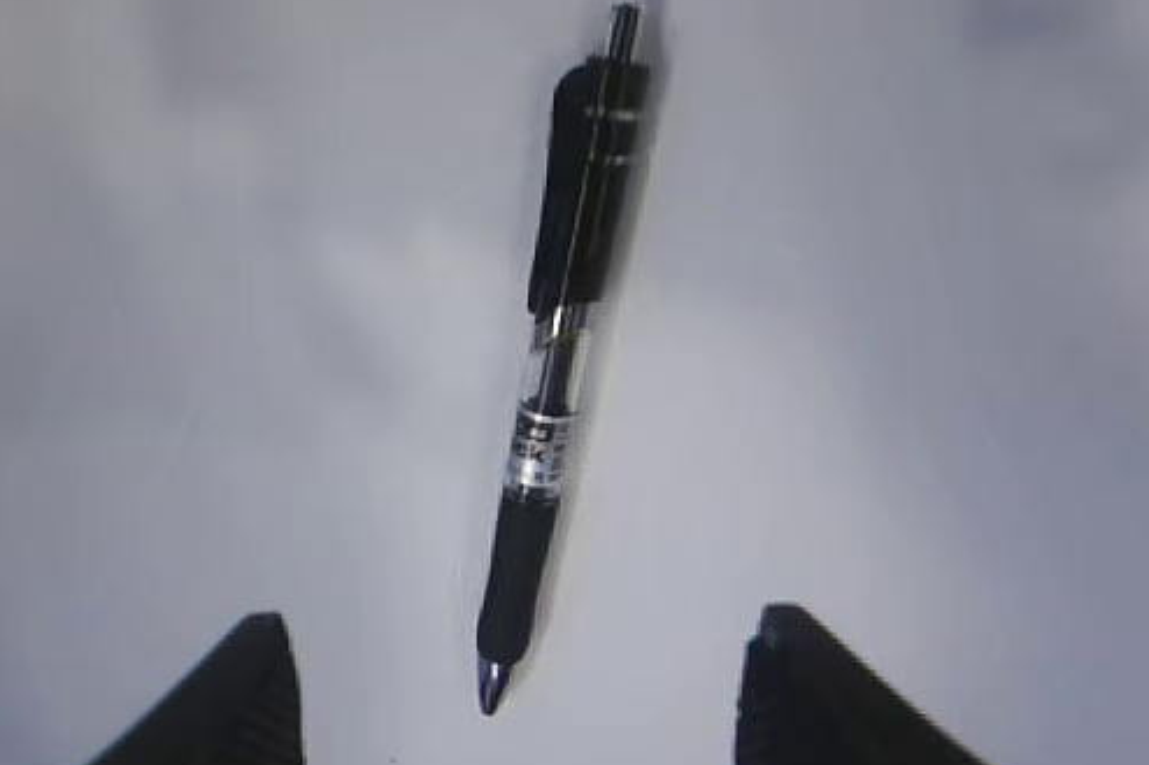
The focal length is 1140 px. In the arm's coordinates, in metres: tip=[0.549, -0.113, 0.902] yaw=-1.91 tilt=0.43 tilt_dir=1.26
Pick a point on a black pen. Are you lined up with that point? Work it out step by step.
Black pen: at (601, 96)
Going straight down, the gripper lands at: (737, 317)
Offset right in the image ≈ -0.026 m
Offset up in the image ≈ 0.038 m
Image right, in the arm's axes = (cos(yaw), sin(yaw)) = (cos(-1.91), sin(-1.91)) = (-0.333, -0.943)
Image up, in the arm's axes = (-sin(yaw), cos(yaw)) = (0.943, -0.333)
Move = offset right · image right + offset up · image up = -0.026 · (-0.333, -0.943) + 0.038 · (0.943, -0.333) = (0.044, 0.012) m
Target = tip + move = (0.549, -0.113) + (0.044, 0.012) = (0.593, -0.101) m
Length of the move = √(0.044² + 0.012²) = 0.046 m
Lined up (within 0.02 m)? 0.046 ≥ 0.02, so no
